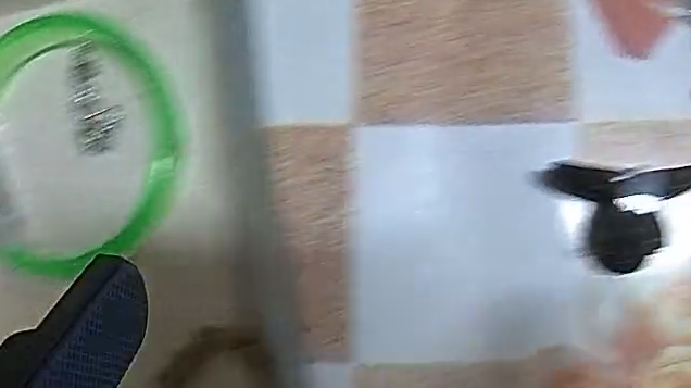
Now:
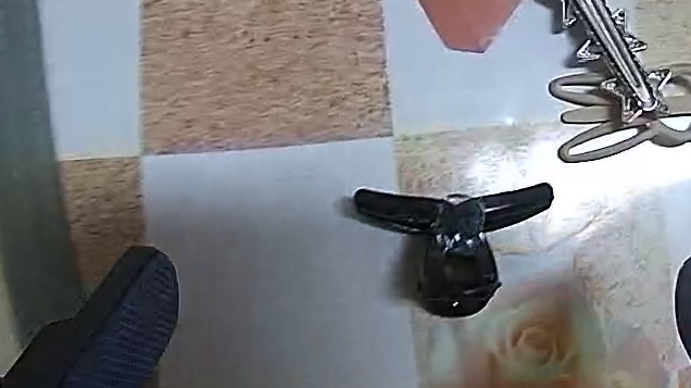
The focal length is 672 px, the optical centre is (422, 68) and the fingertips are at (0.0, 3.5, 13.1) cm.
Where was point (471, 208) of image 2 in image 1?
[640, 181]
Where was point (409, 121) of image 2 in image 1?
[585, 110]
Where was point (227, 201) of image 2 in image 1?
[430, 168]
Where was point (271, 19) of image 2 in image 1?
[471, 17]
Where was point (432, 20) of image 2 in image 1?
[605, 30]
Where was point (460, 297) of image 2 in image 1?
[629, 253]
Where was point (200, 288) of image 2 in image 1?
[396, 246]
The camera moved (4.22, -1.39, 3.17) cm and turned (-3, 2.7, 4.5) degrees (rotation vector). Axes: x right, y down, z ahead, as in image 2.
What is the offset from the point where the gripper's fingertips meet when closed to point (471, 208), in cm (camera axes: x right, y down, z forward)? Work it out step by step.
Match in image 1: (640, 181)
Lens distortion: too large to triangulate
Depth by eye ≈ 14.1 cm
Right of the camera = (x − centre x) × depth ÷ focal length = (471 − 422) × 14.1 ÷ 672 = 1.0 cm
Down from the camera = (y − centre y) × depth ÷ focal length = (208 − 68) × 14.1 ÷ 672 = 2.9 cm
Offset = (right, down, depth) − fingertips = (1.0, 2.9, 14.1) − (0.0, 3.5, 13.1) = (1.0, -0.6, 1.0) cm
Between the fingers? maybe
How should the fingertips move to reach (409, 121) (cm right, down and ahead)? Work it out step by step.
Match in image 1: (585, 110)
Lens distortion: small
Corrected for the turn = (585, 110) rotated by (3, -2.7, -4.5) degrees = (553, 63)
Disparity in x = 553 − 409 = 144 px
Pixels from centre = 553 − 422 = 131 px
Depth = (focal length × move right − pixels from centre × move ahead) ÷ disparity = (672 × 4.22 − 131 × 3.17) ÷ 144 = (2835.84 − 415.27) ÷ 144 = 2420.57 ÷ 144 = 16.8 cm
Right of the camera = (x − centre x) × depth ÷ focal length = (409 − 422) × 16.8 ÷ 672 = -0.3 cm
Down from the camera = (y − centre y) × depth ÷ focal length = (121 − 68) × 16.8 ÷ 672 = 1.3 cm
Offset = (right, down, depth) − fingertips = (-0.3, 1.3, 16.8) − (0.0, 3.5, 13.1) = (-0.3, -2.2, 3.7) cm
Between the fingers? no
